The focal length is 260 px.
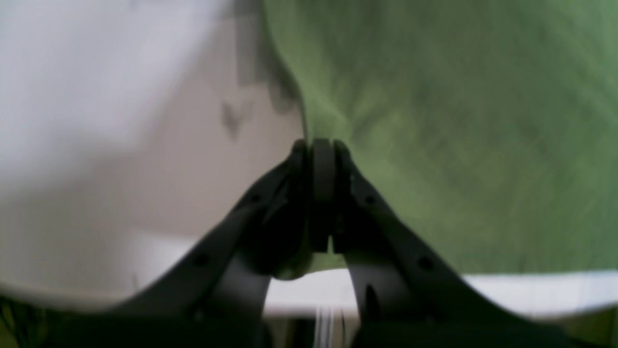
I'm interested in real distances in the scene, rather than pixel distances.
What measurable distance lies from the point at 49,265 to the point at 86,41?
11.4 cm

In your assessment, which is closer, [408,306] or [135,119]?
[408,306]

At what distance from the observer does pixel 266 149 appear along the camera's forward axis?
153mm

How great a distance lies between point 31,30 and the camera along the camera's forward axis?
129 mm

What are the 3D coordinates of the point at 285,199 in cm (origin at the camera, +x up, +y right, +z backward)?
(-0.8, -1.0, -8.9)

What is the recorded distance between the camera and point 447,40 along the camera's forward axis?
16.7 centimetres

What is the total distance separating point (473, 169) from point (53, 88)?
24.1cm

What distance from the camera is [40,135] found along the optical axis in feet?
0.416

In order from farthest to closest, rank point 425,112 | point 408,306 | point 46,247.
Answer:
point 425,112
point 46,247
point 408,306

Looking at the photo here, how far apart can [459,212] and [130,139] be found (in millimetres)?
196

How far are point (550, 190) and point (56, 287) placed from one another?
0.295 meters

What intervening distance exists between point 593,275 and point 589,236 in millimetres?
33

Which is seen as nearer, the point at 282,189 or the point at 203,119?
the point at 282,189

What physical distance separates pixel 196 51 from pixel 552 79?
9.15 inches

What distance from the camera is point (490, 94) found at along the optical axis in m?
0.172

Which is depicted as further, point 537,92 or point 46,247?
point 537,92

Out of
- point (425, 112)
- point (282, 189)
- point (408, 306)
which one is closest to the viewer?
point (408, 306)

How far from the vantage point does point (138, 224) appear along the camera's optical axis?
0.440 feet

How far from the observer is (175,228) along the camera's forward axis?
0.454 feet

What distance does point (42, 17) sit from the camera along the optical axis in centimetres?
13.1

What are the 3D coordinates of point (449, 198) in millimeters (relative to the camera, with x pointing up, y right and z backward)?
(-14, 86, -166)

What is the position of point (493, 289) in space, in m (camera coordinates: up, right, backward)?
(-0.074, 0.118, -0.171)

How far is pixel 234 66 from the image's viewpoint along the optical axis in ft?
0.502
